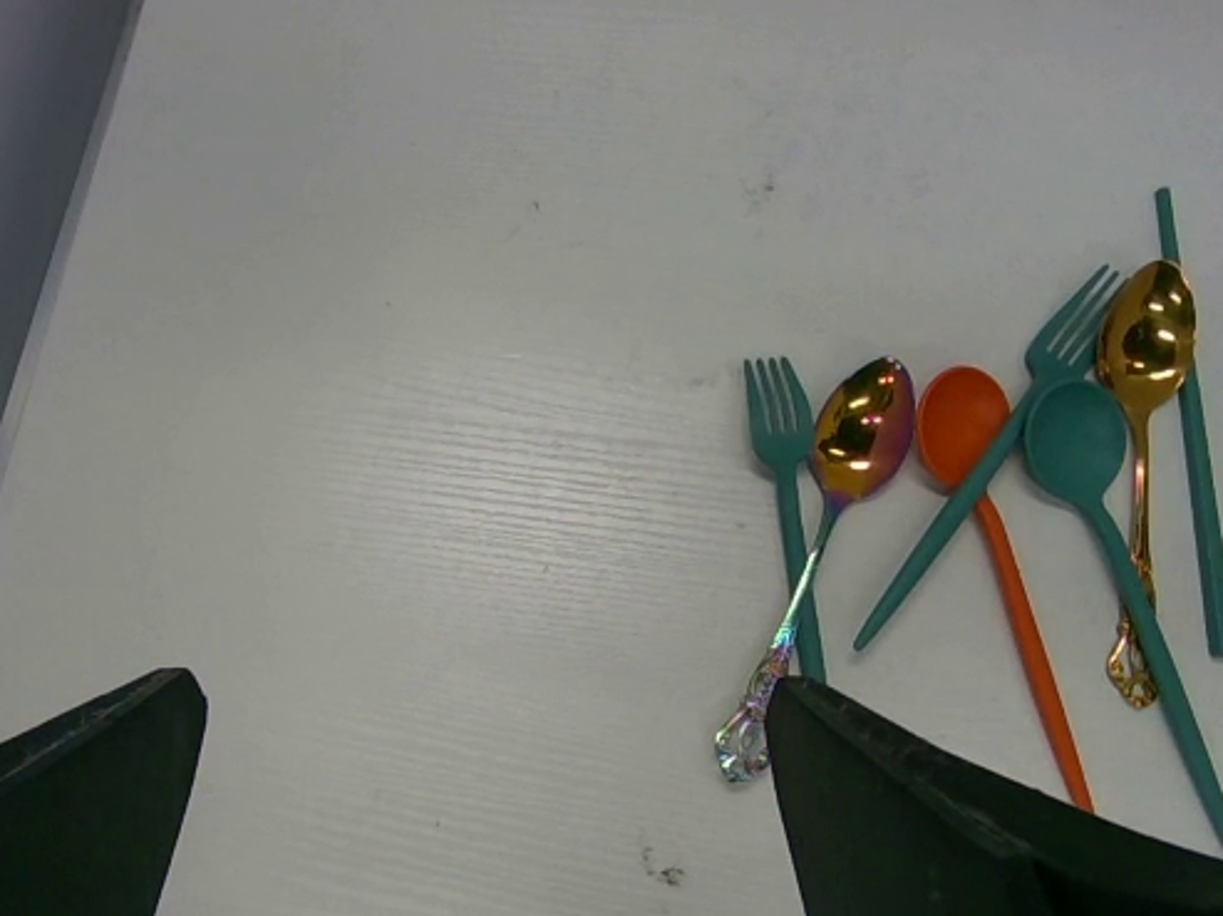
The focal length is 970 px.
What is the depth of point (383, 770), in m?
0.352
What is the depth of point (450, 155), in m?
0.402
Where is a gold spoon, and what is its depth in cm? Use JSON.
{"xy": [1149, 331], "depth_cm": 34.8}
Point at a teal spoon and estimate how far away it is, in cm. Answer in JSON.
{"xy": [1077, 433], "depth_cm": 35.1}
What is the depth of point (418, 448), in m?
0.377
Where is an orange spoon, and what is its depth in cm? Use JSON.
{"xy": [961, 405], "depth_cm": 35.1}
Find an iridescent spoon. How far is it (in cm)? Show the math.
Location: (867, 418)
Edges: (718, 758), (896, 360)
Size in pixels = √((896 - 718)² + (758 - 360)²) = 436 px
Physical size ≈ 15.6 cm
Depth = focal length × physical size / size in pixels = 970 × 15.6 / 436 = 34.7 cm
